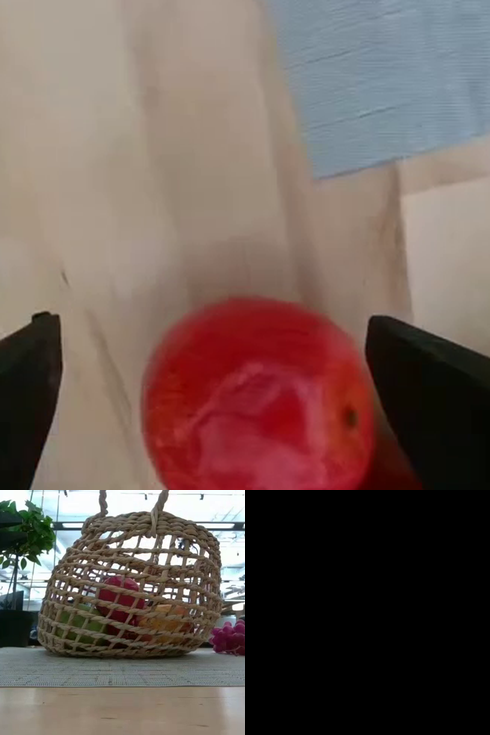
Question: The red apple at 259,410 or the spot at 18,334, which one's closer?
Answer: spot at 18,334

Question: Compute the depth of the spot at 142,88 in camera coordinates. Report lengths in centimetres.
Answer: 18.5

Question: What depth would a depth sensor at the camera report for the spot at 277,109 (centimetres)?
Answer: 19.2

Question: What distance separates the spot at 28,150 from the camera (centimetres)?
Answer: 18.7

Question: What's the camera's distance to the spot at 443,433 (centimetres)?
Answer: 8.8

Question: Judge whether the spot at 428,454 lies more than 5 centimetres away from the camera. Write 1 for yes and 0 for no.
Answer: 1

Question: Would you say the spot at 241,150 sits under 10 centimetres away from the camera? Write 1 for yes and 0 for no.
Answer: 0

